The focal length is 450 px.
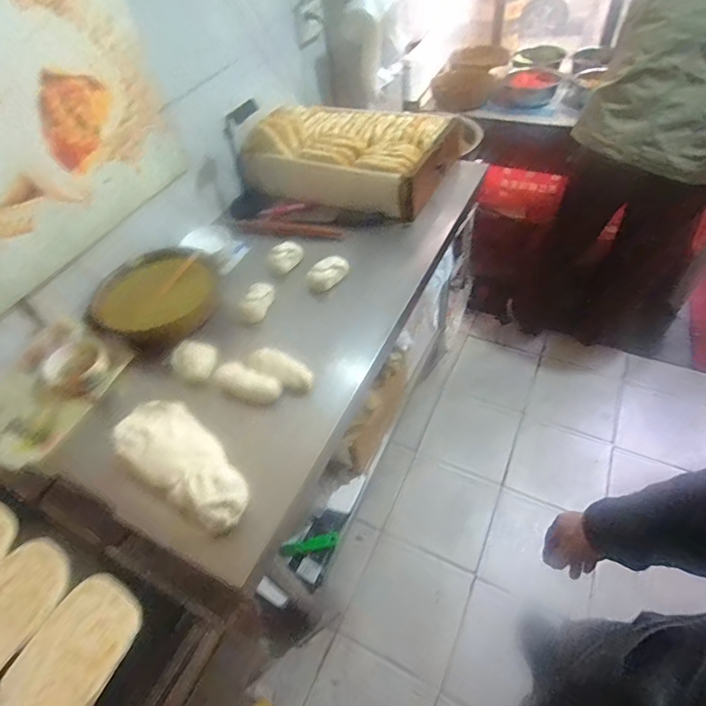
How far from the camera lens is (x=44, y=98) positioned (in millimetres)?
776

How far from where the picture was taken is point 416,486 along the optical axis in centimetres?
157.9

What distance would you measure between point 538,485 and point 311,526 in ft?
2.701

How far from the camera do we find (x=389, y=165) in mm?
1090

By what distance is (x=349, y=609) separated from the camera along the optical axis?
1300mm

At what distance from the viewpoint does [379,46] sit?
148.1 centimetres

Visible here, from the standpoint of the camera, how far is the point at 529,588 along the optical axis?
138.5 centimetres

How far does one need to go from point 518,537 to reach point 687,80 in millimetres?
1375

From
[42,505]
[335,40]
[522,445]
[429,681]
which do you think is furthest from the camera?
[522,445]

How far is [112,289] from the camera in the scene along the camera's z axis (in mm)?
969

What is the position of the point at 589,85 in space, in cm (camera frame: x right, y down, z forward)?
(95.3, -107.7, 183.1)

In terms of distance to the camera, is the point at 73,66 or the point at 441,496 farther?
the point at 441,496

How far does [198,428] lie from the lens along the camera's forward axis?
75.1 cm

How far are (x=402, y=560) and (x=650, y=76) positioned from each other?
1.547m

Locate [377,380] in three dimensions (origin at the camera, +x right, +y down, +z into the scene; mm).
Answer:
(72, 79, 1318)

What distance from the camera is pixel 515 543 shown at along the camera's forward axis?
4.789 feet

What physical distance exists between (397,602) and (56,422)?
3.416ft

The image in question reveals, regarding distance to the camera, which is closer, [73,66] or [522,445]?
[73,66]

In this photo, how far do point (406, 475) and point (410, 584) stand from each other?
347mm

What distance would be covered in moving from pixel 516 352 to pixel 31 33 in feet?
6.099

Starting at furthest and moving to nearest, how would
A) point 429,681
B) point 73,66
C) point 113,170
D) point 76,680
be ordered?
point 429,681, point 113,170, point 73,66, point 76,680

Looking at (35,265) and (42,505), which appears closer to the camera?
(42,505)

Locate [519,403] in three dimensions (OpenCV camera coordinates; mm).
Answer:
(664, 202, 1815)
